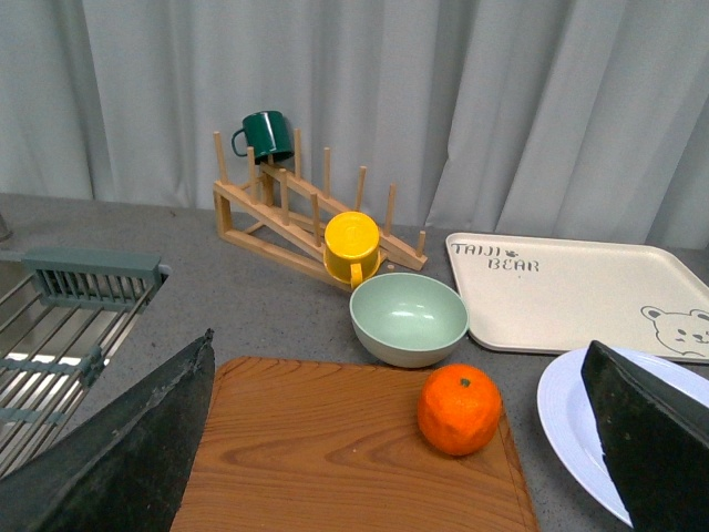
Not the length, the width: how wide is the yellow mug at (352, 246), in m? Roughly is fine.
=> about 0.07 m
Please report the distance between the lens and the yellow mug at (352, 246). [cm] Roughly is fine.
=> about 53 cm
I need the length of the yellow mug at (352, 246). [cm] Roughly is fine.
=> about 10 cm
